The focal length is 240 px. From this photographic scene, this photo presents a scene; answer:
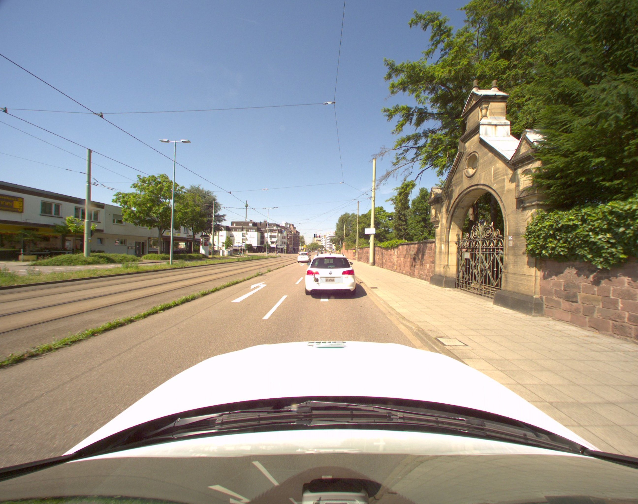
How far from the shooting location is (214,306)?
6.75 metres

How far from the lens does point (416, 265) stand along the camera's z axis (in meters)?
12.8

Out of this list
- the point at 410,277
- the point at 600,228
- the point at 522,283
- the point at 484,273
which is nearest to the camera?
the point at 600,228

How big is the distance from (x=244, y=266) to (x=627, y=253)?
22034 millimetres

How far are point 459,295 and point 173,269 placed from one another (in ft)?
60.0

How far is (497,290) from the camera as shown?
641cm

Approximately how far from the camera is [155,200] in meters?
31.4

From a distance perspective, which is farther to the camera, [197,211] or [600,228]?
[197,211]

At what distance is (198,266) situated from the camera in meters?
21.1

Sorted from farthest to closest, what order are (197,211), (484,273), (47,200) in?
(197,211)
(47,200)
(484,273)

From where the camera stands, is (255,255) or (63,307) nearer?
(63,307)

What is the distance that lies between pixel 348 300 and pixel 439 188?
6482 millimetres

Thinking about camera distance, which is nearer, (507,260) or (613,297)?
(613,297)

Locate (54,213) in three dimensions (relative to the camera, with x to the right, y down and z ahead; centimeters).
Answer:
(-2852, -386, 2532)

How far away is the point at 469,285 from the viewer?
33.3 ft

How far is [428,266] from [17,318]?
13146mm

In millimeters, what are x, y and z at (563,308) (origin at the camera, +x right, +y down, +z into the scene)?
(4849, 1154, 4825)

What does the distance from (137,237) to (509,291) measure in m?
47.8

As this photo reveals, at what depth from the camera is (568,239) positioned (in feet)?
14.9

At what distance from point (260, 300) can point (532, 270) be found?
23.5ft

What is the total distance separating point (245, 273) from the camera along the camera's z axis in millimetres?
16037

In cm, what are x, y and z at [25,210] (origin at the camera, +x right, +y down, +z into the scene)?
(-2843, -381, 2278)

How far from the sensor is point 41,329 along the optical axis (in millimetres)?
4515
